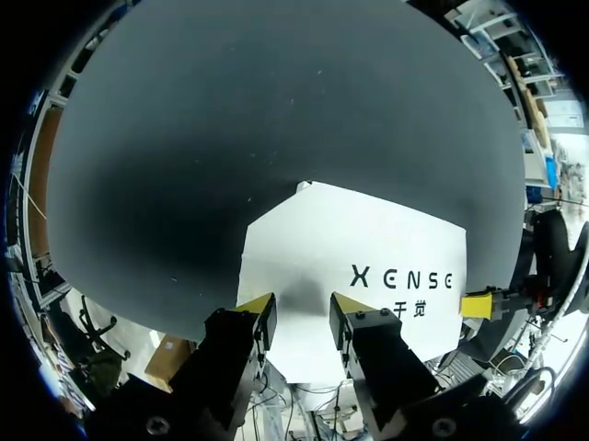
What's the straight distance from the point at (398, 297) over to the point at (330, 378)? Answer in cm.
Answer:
It's about 8.2cm.
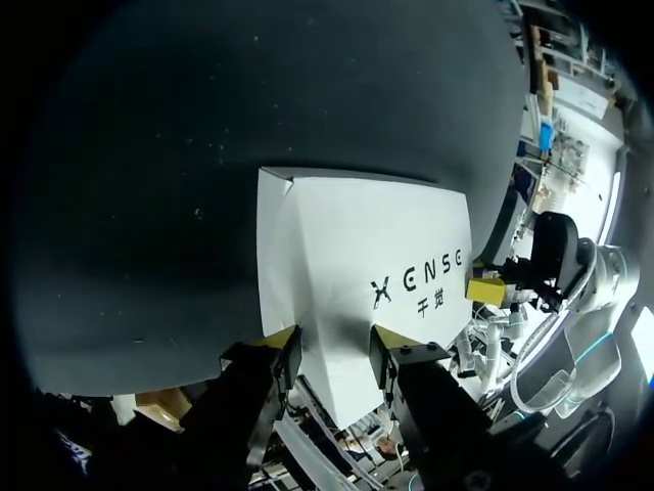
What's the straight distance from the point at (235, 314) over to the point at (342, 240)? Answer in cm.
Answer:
It's about 10.8cm.
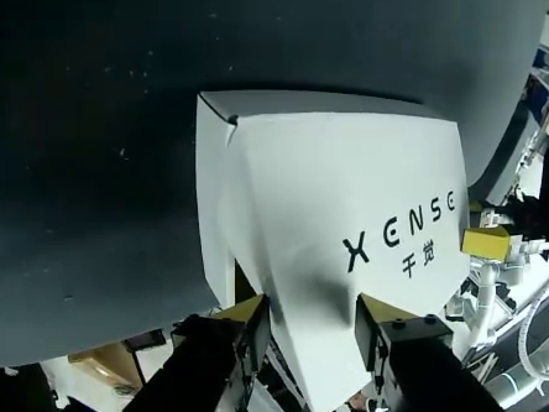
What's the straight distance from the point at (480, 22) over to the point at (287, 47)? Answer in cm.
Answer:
It's about 24.4cm.
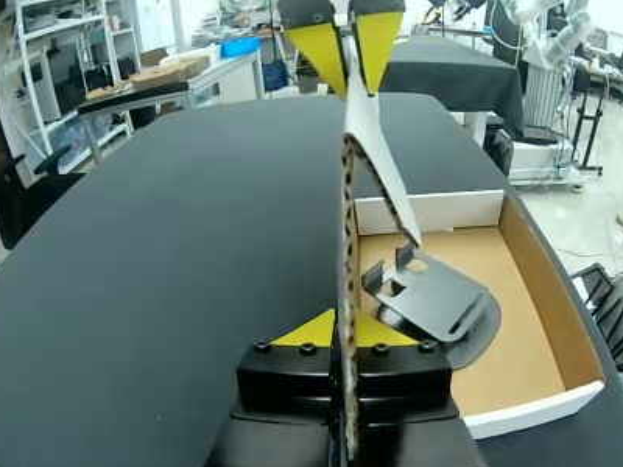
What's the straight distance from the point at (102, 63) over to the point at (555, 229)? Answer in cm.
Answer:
It's about 408.7cm.
